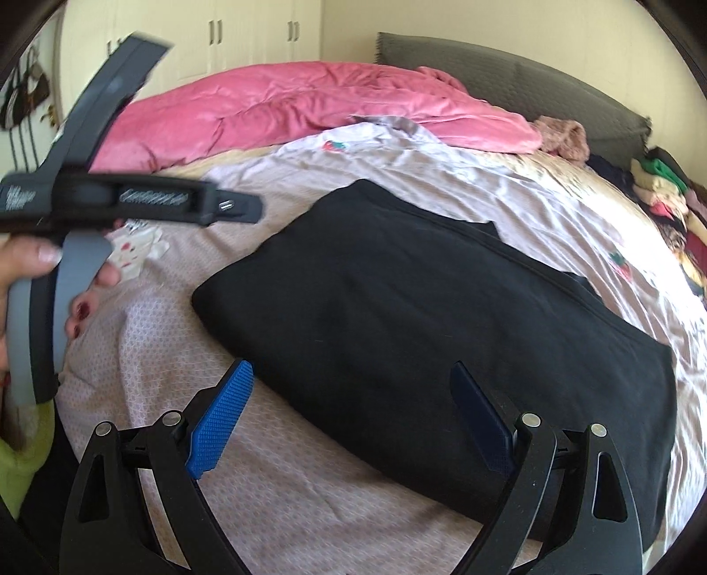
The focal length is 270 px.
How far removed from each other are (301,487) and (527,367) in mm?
143

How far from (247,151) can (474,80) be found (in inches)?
68.77

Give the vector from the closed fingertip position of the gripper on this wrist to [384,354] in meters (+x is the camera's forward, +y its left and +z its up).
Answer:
(0.013, -0.017, 0.002)

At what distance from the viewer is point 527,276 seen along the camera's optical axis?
205mm

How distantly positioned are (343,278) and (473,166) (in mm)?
383

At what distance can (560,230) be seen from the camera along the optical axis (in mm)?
303

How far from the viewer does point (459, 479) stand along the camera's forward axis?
101mm

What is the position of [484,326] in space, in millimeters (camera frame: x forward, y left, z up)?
(157, -85, -23)

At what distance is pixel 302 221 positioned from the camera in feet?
0.748

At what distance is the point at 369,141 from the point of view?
56.1cm

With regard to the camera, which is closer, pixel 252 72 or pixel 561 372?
pixel 561 372

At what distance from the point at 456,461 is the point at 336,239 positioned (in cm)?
17.3

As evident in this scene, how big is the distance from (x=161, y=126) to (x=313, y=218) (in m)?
0.510

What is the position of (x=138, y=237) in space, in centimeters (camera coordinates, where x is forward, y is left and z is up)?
(26.3, 27.1, 6.7)

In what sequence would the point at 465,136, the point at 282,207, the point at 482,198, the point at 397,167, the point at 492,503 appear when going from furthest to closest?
1. the point at 465,136
2. the point at 397,167
3. the point at 482,198
4. the point at 282,207
5. the point at 492,503

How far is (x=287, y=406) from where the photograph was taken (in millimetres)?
133

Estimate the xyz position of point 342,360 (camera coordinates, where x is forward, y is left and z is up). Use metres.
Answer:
(0.140, 0.005, -0.037)

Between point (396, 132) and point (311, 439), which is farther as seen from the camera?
point (396, 132)

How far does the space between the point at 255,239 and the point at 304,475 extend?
0.690 feet

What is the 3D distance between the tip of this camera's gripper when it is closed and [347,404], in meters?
0.020

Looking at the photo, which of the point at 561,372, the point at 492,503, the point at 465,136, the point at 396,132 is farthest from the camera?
the point at 465,136

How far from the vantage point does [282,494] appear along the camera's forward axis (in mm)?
103

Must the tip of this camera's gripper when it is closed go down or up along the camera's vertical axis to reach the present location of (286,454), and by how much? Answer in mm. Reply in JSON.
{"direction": "down", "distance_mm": 47}

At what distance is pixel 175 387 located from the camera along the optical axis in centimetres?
13.3

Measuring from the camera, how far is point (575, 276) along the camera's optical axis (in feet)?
0.679

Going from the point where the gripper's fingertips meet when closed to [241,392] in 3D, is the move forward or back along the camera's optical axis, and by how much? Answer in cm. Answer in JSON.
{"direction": "back", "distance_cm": 3.0}

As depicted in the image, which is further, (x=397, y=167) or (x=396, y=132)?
(x=396, y=132)
